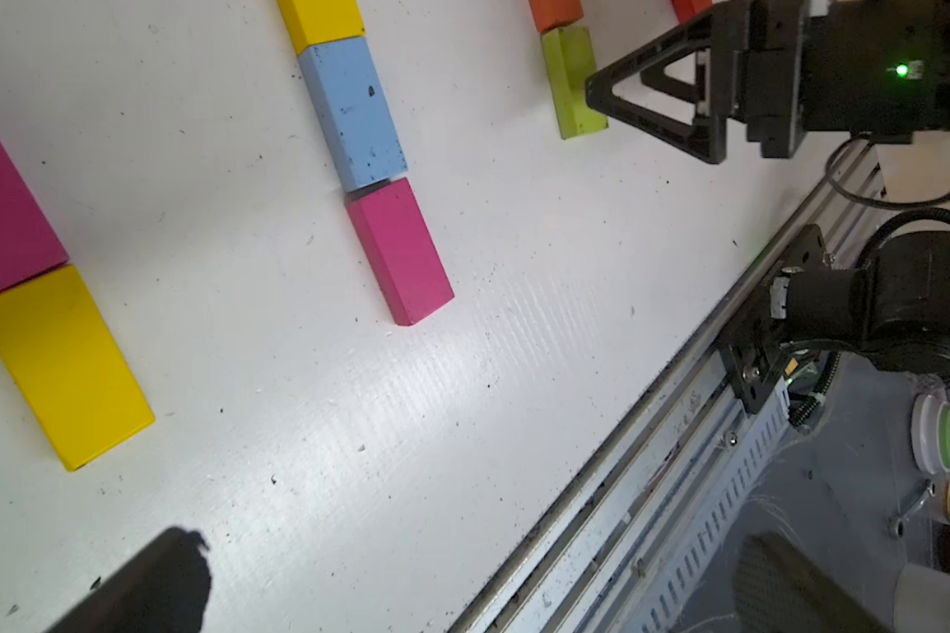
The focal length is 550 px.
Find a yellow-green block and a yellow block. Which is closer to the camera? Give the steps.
Yellow-green block: at (568, 44), depth ~ 33.1 cm
Yellow block: at (41, 321), depth ~ 17.6 cm
Compare the depths: 17.6 < 33.1
Answer: yellow block
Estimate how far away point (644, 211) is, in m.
0.384
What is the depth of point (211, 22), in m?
0.225
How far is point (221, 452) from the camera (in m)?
0.216
